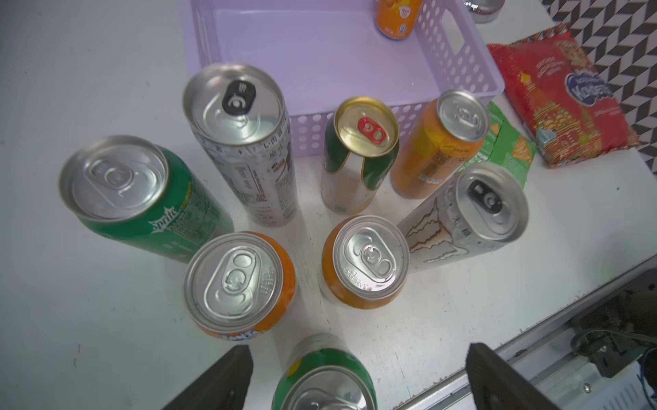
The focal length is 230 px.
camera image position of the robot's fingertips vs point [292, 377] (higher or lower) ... Higher
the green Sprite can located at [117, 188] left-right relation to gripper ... Left
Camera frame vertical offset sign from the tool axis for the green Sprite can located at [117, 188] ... Up
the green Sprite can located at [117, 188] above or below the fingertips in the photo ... Above
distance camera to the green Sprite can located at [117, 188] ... 0.135 meters
